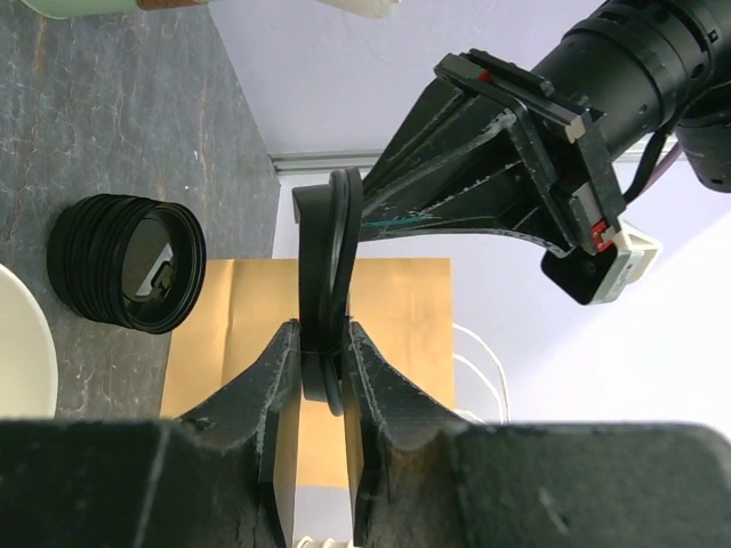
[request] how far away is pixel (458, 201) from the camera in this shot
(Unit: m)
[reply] 0.225 m.
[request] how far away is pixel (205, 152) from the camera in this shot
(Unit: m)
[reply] 0.561 m.
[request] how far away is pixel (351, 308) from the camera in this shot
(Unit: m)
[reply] 0.468 m.
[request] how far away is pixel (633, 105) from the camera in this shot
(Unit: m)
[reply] 0.209 m.
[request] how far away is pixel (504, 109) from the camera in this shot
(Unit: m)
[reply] 0.192 m.
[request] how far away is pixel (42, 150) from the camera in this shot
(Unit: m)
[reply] 0.302 m.
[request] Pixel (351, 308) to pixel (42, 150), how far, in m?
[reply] My estimate is 0.279 m.
